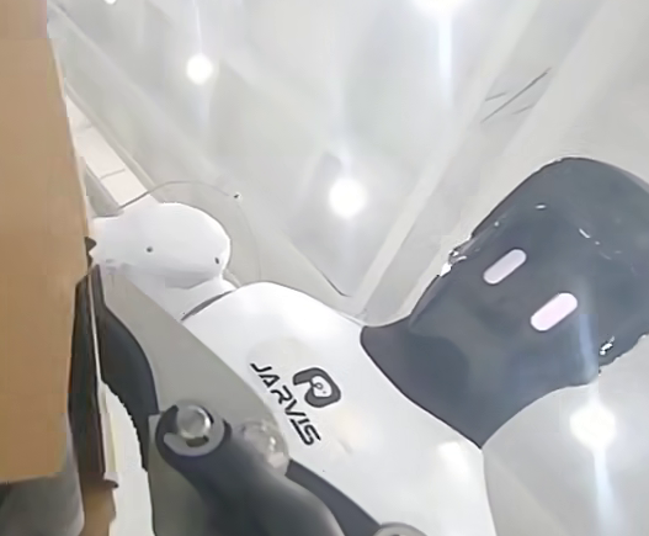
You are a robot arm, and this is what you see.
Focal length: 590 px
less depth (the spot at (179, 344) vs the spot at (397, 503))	spot at (179, 344)
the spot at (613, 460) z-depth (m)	4.79
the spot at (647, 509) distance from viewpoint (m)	4.78
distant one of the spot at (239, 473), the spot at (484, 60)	spot at (484, 60)
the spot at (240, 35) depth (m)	5.33
